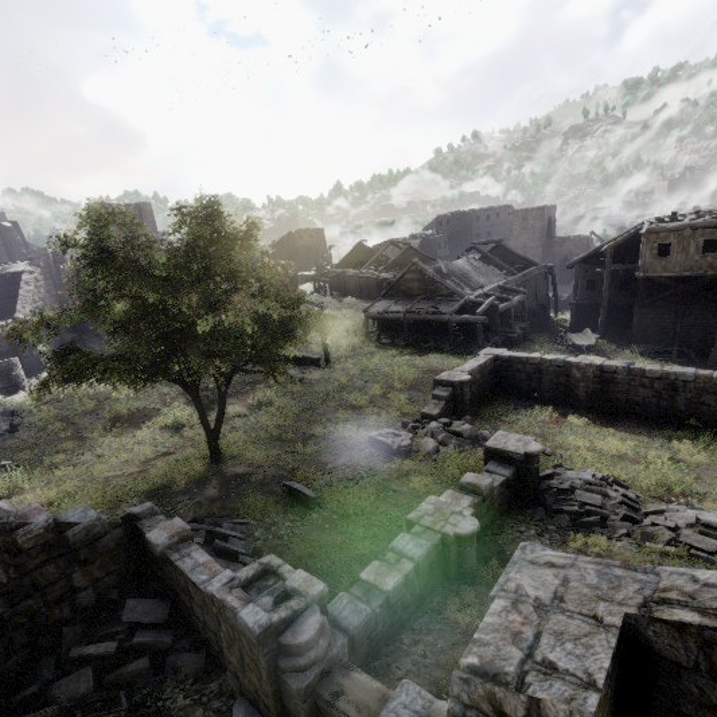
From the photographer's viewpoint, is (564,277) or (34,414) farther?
(564,277)

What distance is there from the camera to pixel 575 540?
1192cm

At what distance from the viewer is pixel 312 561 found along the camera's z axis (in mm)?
11307

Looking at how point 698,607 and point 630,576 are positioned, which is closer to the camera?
point 698,607

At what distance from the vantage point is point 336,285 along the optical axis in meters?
61.8

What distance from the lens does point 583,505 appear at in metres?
13.2

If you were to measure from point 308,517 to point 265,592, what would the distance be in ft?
21.8

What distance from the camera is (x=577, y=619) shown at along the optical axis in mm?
2669

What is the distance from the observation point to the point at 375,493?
14621 millimetres

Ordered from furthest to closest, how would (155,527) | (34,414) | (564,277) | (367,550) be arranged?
(564,277) > (34,414) > (367,550) > (155,527)

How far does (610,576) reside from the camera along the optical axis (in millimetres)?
3051

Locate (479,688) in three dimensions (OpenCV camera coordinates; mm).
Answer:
(695, 1899, 2408)

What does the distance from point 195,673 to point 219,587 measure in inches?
134

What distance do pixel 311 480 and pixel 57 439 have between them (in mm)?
12719

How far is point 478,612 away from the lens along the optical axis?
904cm

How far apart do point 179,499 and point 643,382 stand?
2027 cm

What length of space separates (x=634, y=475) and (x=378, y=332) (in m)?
24.8

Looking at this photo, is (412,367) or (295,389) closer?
(295,389)

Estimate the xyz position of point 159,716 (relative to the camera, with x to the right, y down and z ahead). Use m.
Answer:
(-3.56, 6.40, 7.31)

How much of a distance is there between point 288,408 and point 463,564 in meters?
12.8

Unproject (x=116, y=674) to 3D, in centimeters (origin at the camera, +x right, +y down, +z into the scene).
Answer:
(-468, 611, 793)

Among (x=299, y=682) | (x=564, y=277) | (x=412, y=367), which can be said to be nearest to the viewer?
(x=299, y=682)

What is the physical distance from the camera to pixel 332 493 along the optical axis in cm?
1432
